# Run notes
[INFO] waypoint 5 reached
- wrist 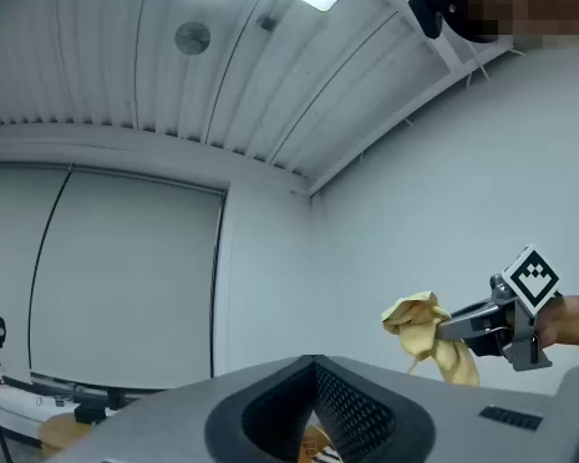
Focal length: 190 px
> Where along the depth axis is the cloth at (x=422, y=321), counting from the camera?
0.22 m
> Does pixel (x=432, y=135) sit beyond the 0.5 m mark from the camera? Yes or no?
Yes
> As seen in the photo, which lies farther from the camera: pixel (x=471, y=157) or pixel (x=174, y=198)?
Pixel (x=174, y=198)
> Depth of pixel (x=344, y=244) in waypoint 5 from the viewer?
1.79 m
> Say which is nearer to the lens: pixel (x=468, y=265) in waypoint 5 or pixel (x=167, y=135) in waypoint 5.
Pixel (x=468, y=265) in waypoint 5
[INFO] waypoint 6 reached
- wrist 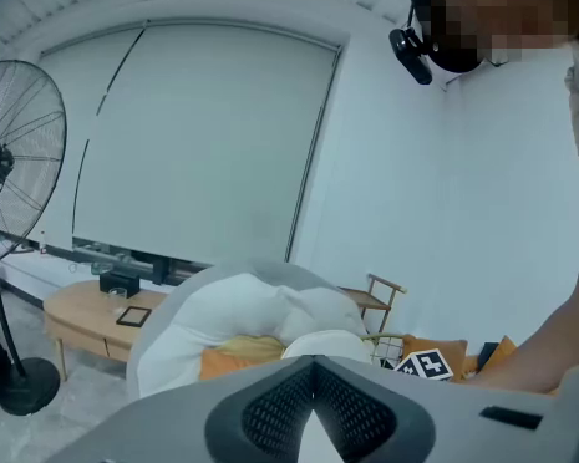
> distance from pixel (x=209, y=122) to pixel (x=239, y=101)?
0.25 m
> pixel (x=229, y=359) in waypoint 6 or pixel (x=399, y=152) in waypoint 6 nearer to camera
Pixel (x=229, y=359) in waypoint 6
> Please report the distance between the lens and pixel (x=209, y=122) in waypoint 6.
1.18 m
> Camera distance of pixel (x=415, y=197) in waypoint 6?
1.19 m
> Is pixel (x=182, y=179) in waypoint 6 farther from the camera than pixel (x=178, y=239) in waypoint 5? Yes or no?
No
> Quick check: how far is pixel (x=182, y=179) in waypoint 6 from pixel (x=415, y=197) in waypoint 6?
1.61 m
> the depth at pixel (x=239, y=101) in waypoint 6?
1.20 m
